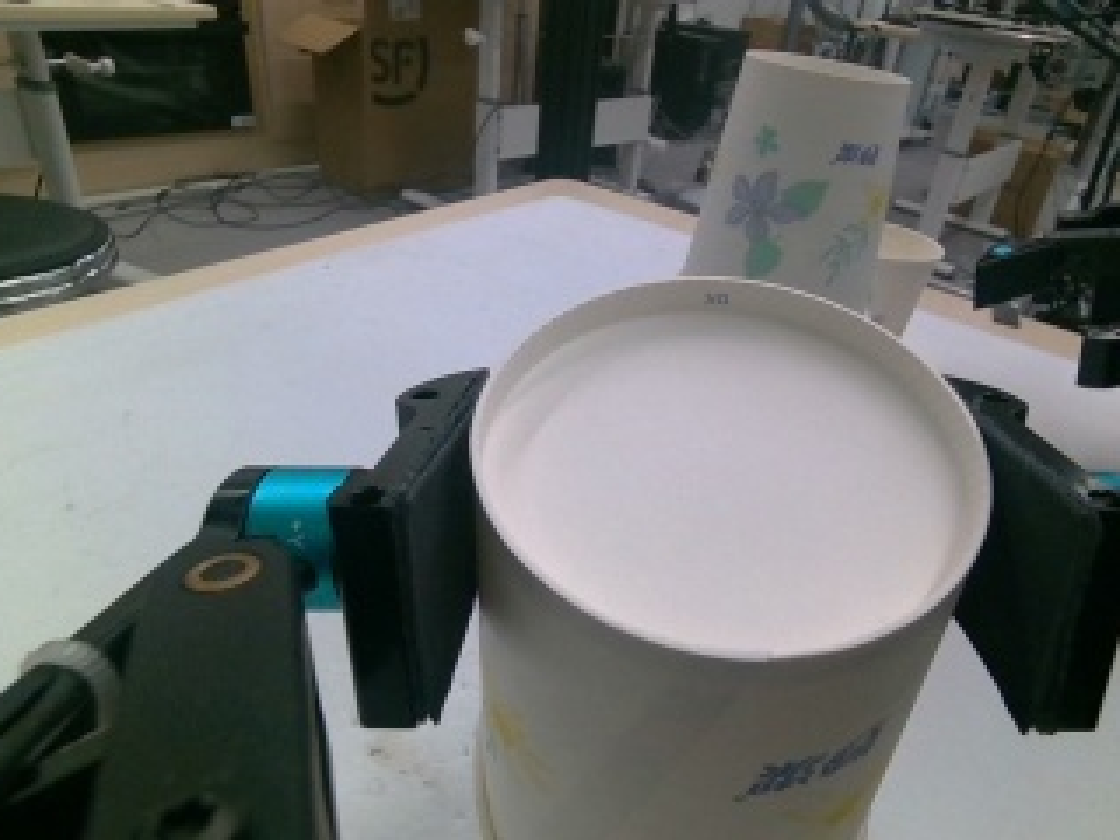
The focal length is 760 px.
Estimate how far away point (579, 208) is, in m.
0.659
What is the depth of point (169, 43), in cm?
224.7
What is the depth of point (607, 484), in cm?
8.7
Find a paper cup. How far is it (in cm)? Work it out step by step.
Location: (796, 201)
Endpoints: (715, 157), (889, 195)
Apparent size = sqrt((889 - 715)**2 + (195 - 157)**2) = 178 px
Physical size ~ 5.7 cm
Depth = focal length * physical size / apparent size = 760 * 5.7 / 178 = 24.3 cm
